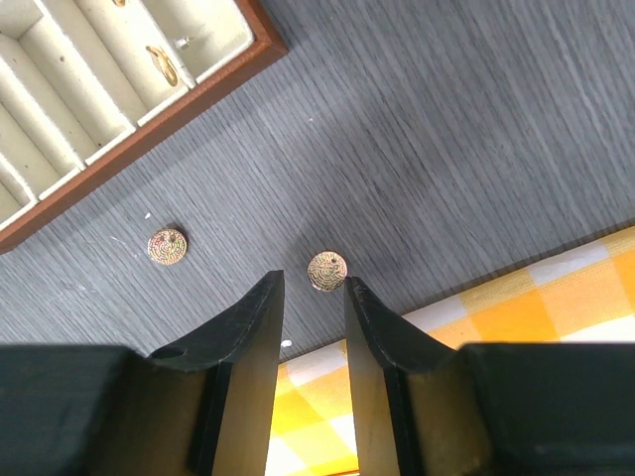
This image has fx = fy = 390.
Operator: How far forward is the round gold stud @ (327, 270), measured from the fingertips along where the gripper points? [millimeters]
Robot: 7 millimeters.
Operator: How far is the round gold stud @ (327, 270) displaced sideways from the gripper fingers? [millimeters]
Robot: Right 6 millimeters.
